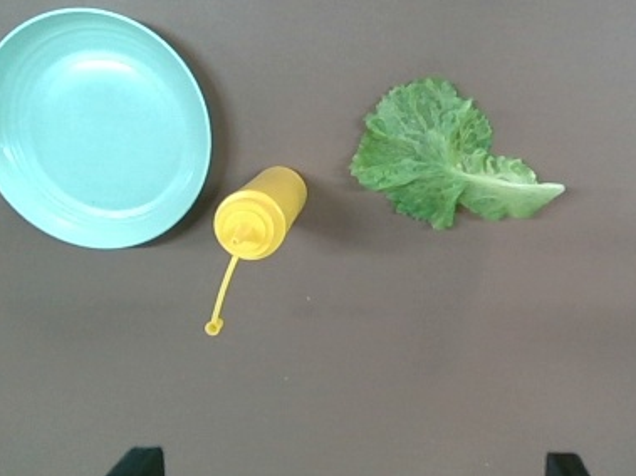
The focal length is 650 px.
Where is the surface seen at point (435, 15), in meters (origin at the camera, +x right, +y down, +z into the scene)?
(0.097, -0.183, 0.524)

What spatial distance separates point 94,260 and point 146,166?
10.6cm

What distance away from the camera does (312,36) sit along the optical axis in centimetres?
54.3

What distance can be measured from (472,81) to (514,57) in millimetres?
39

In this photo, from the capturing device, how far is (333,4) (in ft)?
1.75

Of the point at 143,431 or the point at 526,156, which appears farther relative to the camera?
the point at 143,431

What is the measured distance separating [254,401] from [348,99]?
0.980 ft

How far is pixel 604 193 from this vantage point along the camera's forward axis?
53.7cm

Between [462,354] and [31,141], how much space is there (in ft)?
1.39

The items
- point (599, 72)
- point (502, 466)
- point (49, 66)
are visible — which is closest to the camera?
point (599, 72)

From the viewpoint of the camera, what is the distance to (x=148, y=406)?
65.2cm

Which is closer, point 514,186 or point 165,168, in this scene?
point 514,186

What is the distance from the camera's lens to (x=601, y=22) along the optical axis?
0.50 metres

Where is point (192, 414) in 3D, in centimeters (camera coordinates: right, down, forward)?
(-11.9, 17.1, 64.8)

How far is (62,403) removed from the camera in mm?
665

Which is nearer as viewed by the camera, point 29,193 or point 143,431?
point 29,193

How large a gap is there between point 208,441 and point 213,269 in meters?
0.18

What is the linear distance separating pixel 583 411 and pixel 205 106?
0.44m

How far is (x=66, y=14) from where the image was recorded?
543mm

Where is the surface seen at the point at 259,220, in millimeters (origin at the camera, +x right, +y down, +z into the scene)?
(-37, -12, 431)

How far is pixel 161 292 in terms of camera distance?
620mm

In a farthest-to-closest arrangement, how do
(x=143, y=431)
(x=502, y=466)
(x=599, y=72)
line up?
1. (x=143, y=431)
2. (x=502, y=466)
3. (x=599, y=72)

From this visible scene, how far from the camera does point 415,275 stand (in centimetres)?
58.1
